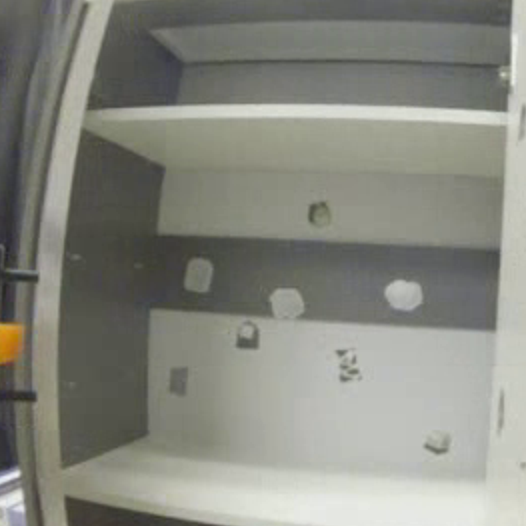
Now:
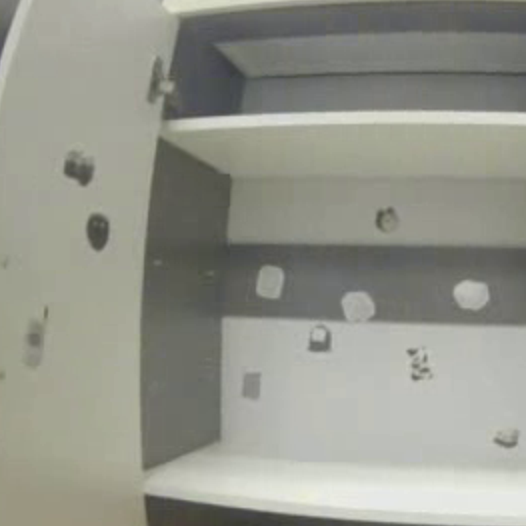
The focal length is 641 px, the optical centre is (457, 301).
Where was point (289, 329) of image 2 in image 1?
[217, 324]
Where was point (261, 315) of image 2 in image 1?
[189, 309]
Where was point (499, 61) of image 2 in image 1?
[437, 51]
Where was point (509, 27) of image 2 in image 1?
[448, 16]
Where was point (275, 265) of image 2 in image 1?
[204, 258]
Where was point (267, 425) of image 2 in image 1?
[192, 423]
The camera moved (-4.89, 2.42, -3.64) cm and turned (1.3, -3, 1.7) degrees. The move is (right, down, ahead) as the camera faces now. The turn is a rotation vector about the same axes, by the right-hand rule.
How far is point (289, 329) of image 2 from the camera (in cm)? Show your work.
Match in image 1: (217, 324)
Lens distortion: too large to triangulate
Depth by eye ~ 94.6 cm
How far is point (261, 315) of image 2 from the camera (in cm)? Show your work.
Match in image 1: (189, 309)
Lens distortion: too large to triangulate
Depth by eye ~ 94.7 cm
